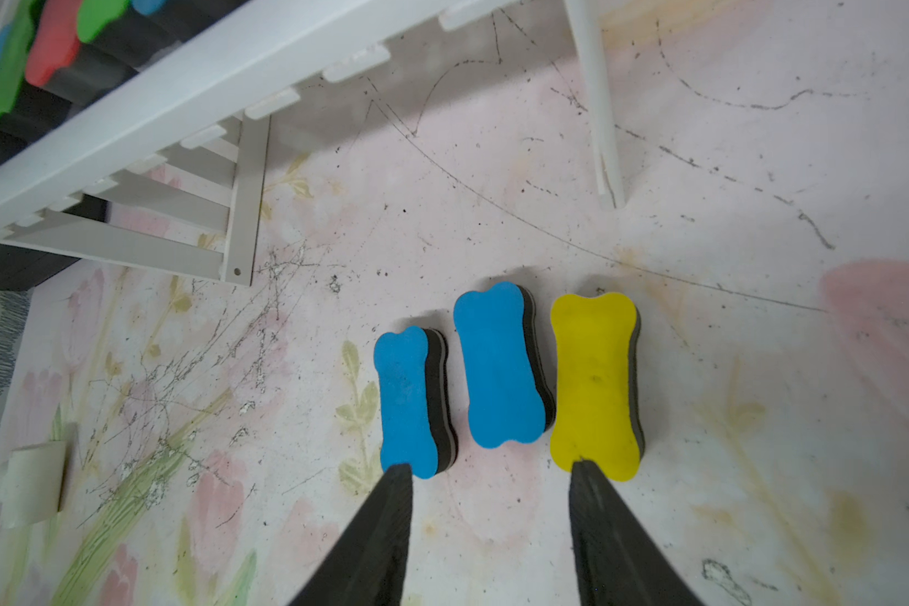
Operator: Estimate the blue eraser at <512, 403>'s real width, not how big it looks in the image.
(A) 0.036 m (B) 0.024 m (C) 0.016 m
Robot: A
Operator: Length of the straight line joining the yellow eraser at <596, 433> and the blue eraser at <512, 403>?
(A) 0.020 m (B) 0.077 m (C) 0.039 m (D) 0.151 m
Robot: C
